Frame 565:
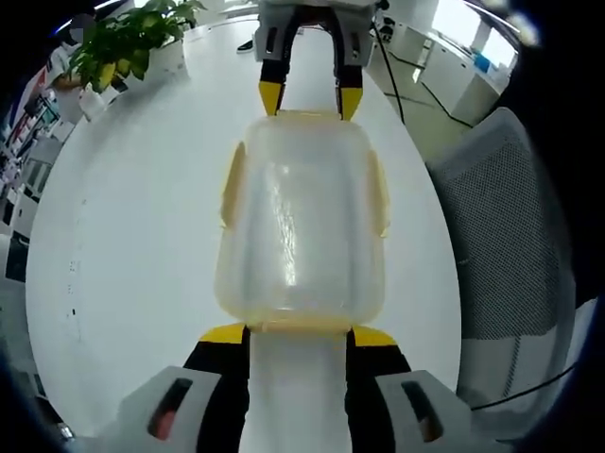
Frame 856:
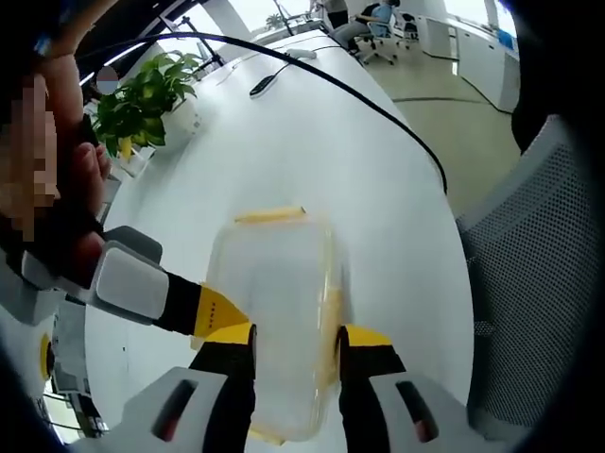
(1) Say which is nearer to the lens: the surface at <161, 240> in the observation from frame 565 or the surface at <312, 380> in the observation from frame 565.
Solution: The surface at <312, 380> in the observation from frame 565
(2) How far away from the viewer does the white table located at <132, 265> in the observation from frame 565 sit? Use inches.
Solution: 7.3 inches
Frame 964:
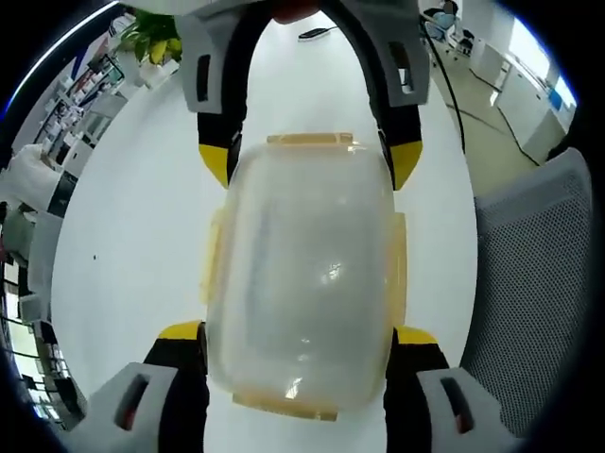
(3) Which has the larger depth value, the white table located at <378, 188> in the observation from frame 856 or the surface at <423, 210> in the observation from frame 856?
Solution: The white table located at <378, 188> in the observation from frame 856
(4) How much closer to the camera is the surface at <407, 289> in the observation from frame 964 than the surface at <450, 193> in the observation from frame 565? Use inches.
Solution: 2.8 inches
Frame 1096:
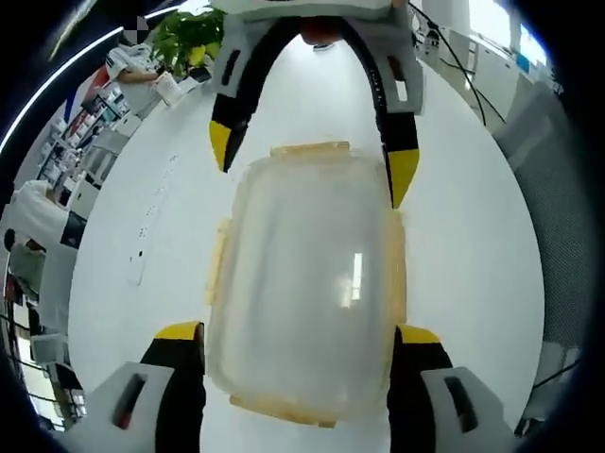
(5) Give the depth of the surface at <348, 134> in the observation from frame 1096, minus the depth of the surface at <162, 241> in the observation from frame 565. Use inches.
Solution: 1.5 inches
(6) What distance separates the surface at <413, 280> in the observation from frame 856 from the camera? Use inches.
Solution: 6.5 inches
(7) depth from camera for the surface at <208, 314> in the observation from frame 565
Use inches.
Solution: 6.9 inches
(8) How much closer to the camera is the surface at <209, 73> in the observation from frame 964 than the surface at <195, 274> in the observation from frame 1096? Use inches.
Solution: 5.8 inches
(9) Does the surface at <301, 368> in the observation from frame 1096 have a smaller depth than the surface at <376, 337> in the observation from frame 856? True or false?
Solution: False
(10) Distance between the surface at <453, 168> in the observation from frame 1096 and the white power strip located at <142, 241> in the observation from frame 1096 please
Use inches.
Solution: 18.7 inches
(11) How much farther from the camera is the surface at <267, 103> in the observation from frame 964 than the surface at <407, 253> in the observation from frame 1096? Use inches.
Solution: 3.8 inches
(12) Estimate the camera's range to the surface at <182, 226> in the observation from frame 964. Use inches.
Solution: 8.5 inches
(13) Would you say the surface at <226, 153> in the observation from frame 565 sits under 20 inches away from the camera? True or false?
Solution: True
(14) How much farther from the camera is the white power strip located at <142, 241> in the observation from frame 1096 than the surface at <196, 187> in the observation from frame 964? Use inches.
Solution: 1.5 inches
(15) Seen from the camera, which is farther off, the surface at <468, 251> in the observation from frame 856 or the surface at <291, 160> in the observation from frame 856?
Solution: The surface at <291, 160> in the observation from frame 856
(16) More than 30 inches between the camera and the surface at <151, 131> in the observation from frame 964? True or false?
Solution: False
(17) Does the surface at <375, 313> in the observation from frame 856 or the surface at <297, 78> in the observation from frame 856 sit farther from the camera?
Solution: The surface at <297, 78> in the observation from frame 856
